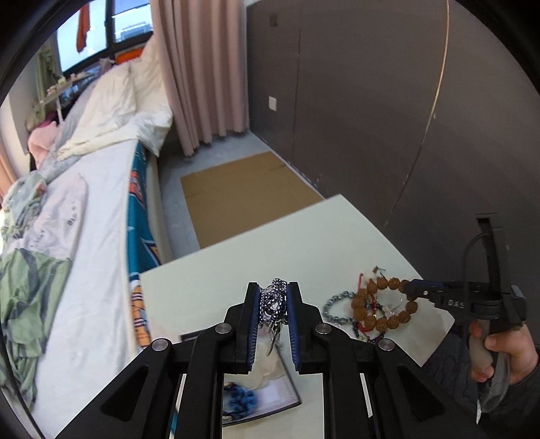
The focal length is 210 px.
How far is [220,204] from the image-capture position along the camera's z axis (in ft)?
3.566

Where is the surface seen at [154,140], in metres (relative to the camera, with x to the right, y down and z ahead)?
(-0.593, -0.477, 0.859)

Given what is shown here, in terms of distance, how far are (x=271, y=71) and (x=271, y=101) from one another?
0.731 feet

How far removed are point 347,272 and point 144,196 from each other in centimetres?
71.2

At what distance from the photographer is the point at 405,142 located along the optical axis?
54.0 centimetres

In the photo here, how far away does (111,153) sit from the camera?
2.187ft

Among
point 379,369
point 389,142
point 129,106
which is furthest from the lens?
point 129,106

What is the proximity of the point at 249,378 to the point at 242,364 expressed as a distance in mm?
201

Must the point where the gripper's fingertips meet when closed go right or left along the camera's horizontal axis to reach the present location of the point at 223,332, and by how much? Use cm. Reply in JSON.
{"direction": "left", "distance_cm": 1.9}

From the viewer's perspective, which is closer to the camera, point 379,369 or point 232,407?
point 379,369

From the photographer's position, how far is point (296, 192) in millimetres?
1148

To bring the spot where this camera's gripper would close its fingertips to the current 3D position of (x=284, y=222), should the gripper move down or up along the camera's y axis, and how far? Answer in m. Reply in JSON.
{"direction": "up", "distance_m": 0.057}

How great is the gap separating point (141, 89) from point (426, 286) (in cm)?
173.0

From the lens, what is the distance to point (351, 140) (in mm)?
770

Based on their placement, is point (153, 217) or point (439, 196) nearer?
point (439, 196)

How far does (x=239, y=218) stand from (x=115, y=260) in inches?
28.60

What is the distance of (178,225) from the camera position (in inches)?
39.15

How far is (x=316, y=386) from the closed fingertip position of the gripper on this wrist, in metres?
0.189

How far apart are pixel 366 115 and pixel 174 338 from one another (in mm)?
877

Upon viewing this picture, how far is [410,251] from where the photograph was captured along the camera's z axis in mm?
682

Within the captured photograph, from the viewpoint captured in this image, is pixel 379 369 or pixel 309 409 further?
pixel 309 409

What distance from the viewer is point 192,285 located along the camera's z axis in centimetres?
30.7

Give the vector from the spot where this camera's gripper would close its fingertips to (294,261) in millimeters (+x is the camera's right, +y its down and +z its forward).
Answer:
(38, 9, 208)

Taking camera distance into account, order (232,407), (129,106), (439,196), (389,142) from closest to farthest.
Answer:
(232,407)
(439,196)
(389,142)
(129,106)

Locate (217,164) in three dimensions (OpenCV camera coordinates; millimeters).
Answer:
(-376, -485, 1352)

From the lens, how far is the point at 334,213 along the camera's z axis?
40.5 cm

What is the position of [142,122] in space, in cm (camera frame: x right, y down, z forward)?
(-69.0, -60.1, 84.1)
